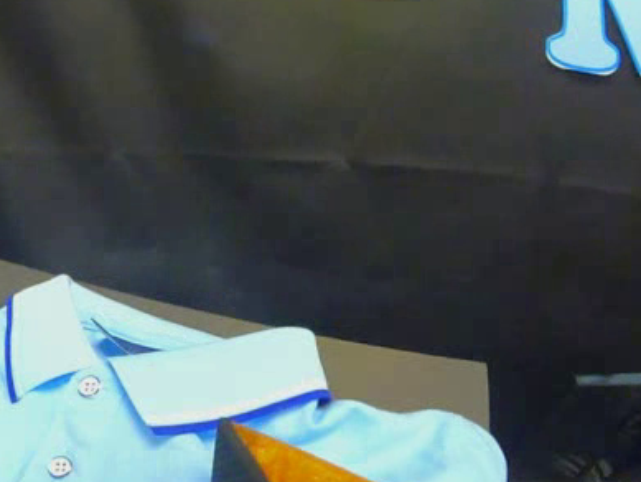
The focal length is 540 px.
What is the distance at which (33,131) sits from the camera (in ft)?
2.183

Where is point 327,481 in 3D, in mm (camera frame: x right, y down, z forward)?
(7, 66, 122)

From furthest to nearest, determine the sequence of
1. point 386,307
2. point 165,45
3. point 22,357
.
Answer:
1. point 386,307
2. point 165,45
3. point 22,357

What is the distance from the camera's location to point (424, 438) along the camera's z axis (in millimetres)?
221

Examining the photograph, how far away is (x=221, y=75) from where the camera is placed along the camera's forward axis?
0.701 metres

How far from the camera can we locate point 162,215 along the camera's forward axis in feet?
2.569

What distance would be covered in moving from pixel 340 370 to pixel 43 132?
61.6cm

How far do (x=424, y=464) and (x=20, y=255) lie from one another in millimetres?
755

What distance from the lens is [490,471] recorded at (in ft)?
0.697

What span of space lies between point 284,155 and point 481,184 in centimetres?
29.3

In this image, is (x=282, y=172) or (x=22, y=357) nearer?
(x=22, y=357)

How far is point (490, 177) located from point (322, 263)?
0.296 metres

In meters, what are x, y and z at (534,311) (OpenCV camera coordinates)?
(0.359, 0.124, 0.821)

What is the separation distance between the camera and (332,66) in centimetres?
70.9

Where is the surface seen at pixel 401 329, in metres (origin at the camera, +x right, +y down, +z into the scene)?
(0.140, 0.160, 0.874)

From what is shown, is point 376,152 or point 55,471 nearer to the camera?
point 55,471

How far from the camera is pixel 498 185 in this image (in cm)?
75.5

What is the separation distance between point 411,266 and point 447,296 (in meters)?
0.083

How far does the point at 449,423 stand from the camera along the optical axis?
23.2 centimetres

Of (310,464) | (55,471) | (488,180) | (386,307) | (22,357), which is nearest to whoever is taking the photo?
(310,464)

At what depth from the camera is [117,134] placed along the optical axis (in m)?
0.707

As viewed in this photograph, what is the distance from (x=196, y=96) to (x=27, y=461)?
2.085 ft
